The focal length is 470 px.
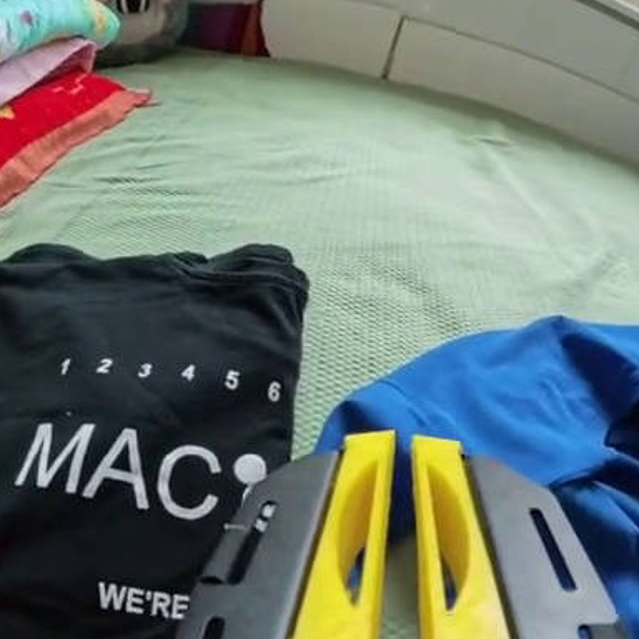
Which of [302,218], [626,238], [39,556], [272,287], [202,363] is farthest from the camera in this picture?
[626,238]

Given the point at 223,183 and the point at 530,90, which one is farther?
the point at 530,90

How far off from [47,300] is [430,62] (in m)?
1.53

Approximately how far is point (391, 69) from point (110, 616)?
1714 mm

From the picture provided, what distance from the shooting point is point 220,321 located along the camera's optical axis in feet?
1.22

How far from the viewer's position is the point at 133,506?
0.853 feet

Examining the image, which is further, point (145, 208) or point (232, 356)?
point (145, 208)

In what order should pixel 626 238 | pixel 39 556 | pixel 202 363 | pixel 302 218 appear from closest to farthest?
pixel 39 556 < pixel 202 363 < pixel 302 218 < pixel 626 238

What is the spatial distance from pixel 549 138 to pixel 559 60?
32.8cm

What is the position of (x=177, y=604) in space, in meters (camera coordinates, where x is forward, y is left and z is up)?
(0.236, 0.091, -0.158)

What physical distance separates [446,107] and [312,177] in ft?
2.75

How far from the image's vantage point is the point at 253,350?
351mm

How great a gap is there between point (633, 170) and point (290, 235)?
1.41 meters

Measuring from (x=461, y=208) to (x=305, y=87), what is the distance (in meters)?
0.75

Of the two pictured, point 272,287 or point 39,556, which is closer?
point 39,556

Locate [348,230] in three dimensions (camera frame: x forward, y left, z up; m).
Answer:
(0.647, -0.037, 0.121)

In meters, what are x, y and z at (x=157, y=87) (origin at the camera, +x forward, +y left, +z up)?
(1.197, 0.438, 0.632)

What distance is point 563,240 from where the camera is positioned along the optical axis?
2.527 feet

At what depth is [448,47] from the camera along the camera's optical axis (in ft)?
4.83

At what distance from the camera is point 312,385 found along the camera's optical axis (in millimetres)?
414

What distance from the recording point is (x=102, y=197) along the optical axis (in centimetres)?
68.9

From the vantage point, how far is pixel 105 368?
324mm

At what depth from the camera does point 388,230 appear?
667 mm
